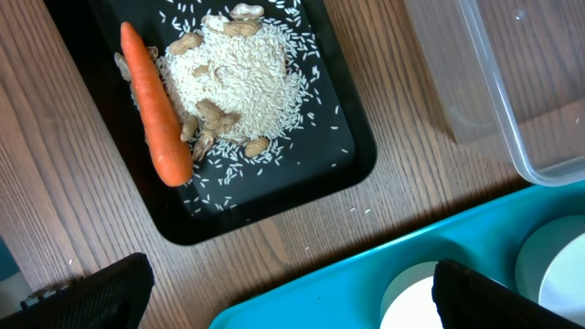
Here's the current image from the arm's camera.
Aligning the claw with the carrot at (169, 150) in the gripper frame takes 9.9 cm left and 2.2 cm down.
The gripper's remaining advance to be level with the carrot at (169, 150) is 14.9 cm.
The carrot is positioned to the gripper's left.
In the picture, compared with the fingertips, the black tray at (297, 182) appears higher.
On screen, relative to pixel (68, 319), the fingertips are higher.
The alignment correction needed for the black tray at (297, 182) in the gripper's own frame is 0.4 cm right and 6.0 cm down.
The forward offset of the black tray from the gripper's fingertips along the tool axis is 16.3 cm.
